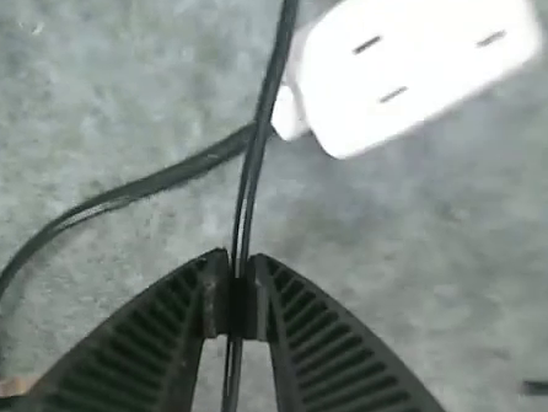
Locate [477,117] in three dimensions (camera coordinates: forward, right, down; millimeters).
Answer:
(139, 51, -22)

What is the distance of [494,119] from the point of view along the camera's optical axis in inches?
5.47

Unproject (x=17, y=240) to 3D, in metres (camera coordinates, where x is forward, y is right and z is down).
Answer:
(0.146, -0.067, 0.009)

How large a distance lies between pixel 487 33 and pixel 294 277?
0.063 meters

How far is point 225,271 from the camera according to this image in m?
0.122

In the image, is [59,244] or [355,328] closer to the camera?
[355,328]

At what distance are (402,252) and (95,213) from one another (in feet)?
0.271

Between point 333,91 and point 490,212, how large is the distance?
6.3 cm

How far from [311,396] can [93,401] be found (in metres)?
0.033

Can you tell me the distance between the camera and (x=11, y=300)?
15.3 centimetres

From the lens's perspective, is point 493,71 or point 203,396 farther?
point 203,396

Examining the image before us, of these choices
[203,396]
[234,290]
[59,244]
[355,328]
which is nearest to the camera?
[355,328]

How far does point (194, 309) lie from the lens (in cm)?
10.7

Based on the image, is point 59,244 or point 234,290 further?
point 59,244

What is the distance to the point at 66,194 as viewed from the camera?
0.466 feet

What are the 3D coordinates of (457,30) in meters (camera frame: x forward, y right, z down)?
(0.109, 0.037, -0.035)

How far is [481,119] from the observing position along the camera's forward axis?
0.139 m

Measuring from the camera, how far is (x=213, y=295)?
4.43 inches

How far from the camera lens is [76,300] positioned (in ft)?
0.507

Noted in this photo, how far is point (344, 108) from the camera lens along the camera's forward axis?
0.383 ft

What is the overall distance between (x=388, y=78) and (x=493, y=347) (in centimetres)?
9.6

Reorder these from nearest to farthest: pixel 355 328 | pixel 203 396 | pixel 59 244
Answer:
1. pixel 355 328
2. pixel 59 244
3. pixel 203 396

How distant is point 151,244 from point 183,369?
0.057 meters
